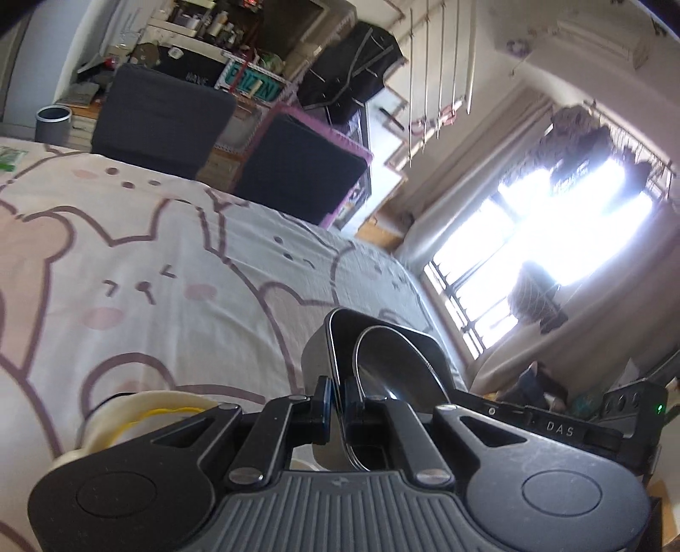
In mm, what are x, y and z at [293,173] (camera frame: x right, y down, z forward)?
(-157, -472, 1018)

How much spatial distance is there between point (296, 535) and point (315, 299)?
0.50 meters

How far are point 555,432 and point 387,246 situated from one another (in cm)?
288.3

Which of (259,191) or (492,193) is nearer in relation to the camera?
(259,191)

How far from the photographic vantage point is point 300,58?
154.1 cm

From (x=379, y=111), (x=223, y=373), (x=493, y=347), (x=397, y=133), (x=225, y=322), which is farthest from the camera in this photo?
(x=493, y=347)

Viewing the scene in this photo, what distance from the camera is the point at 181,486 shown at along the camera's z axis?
0.05m

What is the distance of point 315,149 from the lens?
965mm

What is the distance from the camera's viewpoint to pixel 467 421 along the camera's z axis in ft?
0.28

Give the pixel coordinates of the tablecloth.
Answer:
[149, 255]

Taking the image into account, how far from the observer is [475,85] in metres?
2.18

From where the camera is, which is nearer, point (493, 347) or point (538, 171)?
point (538, 171)

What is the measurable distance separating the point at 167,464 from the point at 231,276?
41.8 cm

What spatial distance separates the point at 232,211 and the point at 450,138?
286.4cm

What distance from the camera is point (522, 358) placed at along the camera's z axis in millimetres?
1985

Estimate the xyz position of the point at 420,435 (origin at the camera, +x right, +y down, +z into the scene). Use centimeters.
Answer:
(2.1, 3.3, 7.7)

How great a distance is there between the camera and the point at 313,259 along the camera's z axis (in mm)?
615

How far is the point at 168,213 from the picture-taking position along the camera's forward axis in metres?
0.44
